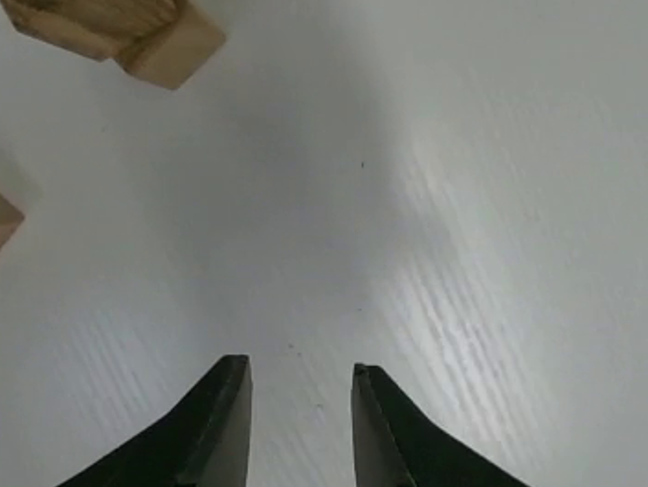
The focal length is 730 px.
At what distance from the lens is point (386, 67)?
0.282m

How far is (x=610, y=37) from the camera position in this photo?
0.918ft

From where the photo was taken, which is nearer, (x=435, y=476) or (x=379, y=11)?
(x=435, y=476)

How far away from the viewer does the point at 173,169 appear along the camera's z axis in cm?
28.8

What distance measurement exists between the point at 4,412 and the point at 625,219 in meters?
0.268

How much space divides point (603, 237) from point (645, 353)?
2.02 inches

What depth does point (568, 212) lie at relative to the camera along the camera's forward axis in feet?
0.944

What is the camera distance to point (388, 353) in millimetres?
296

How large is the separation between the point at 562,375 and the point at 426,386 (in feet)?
0.183

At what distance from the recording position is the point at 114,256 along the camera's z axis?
293mm

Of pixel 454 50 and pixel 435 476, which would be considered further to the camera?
pixel 454 50

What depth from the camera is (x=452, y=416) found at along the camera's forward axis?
29.8 cm

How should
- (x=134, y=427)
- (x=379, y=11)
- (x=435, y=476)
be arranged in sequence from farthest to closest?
(x=134, y=427) > (x=379, y=11) > (x=435, y=476)

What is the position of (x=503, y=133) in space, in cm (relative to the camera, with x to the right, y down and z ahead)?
(7.0, -4.3, 28.5)

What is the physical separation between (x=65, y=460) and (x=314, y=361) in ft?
0.382

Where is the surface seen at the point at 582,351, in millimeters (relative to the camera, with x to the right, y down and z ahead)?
(105, 44, 294)

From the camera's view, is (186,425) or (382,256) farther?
(382,256)

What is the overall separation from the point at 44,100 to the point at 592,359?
9.59 inches

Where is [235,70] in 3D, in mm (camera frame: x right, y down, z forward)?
(-34, -67, 284)

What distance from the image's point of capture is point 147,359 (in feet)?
0.976

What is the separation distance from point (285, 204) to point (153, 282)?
0.206ft

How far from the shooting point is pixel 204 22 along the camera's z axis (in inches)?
9.54

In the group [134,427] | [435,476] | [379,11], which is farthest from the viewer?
[134,427]
